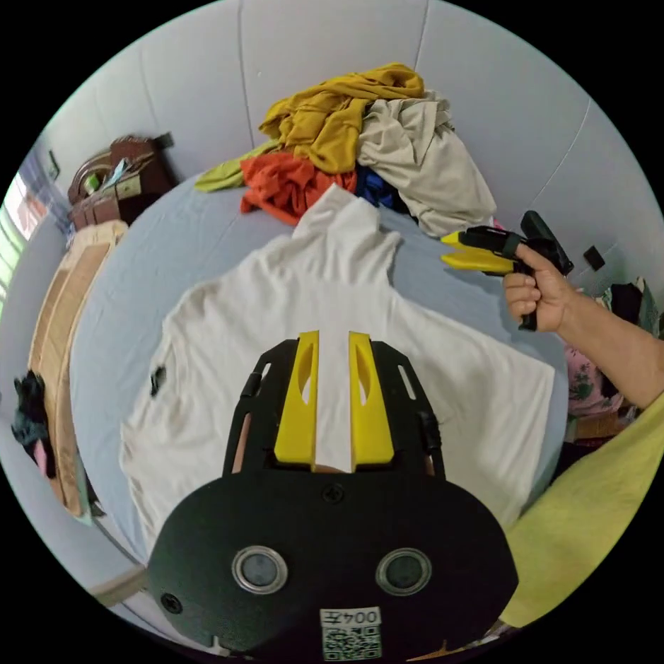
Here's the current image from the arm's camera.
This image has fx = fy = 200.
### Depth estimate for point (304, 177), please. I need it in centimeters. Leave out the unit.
42.8

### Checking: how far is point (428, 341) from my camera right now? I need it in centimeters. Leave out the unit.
39.2

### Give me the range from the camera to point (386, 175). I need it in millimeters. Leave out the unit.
440

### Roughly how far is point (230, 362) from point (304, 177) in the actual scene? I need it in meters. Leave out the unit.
0.483

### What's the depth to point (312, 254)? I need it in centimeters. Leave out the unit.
44.4

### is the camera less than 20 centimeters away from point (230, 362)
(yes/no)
no

